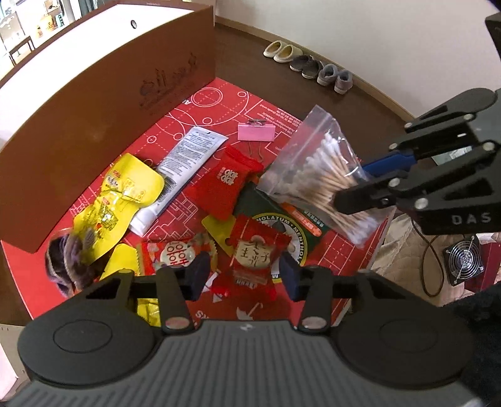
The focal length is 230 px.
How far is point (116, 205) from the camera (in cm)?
18.3
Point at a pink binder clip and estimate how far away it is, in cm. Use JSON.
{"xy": [255, 131], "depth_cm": 24.5}
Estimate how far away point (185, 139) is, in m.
0.243
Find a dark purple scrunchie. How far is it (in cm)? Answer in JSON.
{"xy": [67, 260], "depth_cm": 13.4}
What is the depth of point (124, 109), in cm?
20.8
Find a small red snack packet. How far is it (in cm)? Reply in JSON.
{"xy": [255, 254], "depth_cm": 17.1}
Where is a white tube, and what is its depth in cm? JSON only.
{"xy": [185, 166], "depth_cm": 21.9}
